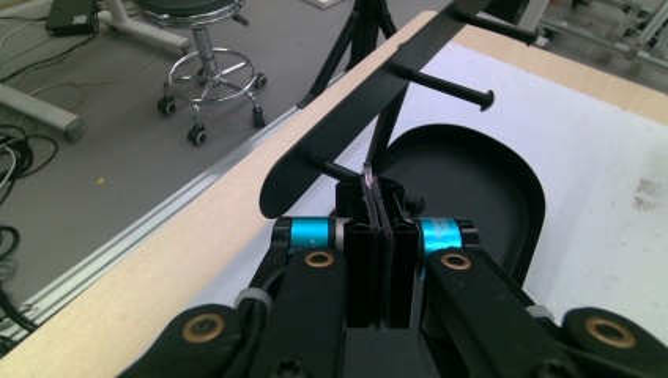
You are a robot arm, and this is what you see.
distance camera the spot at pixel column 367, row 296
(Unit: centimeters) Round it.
8
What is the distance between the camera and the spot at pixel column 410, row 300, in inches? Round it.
3
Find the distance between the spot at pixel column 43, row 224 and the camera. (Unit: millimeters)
1018
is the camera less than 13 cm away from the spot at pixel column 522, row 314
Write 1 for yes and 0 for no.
1
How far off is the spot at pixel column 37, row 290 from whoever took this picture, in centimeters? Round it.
90
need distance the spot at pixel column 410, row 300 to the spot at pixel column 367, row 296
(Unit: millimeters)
10
